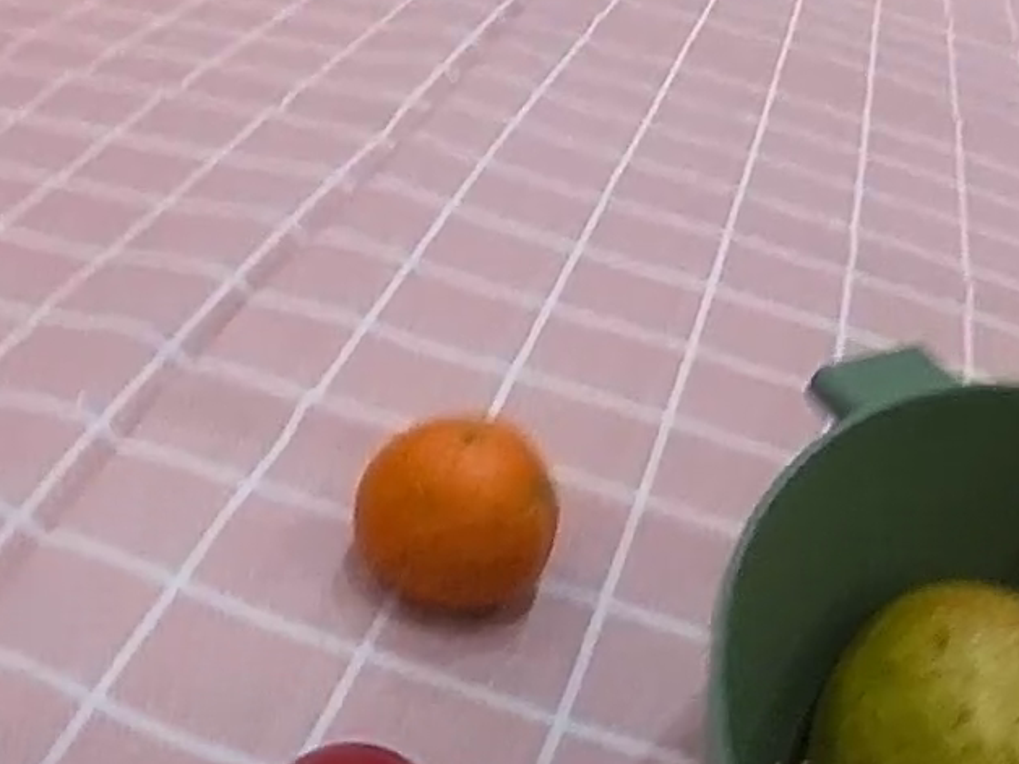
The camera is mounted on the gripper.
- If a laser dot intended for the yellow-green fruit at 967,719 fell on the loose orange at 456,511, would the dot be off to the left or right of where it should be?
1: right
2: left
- 2
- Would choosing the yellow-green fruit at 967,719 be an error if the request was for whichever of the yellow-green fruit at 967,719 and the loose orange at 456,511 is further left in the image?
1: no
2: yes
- 2
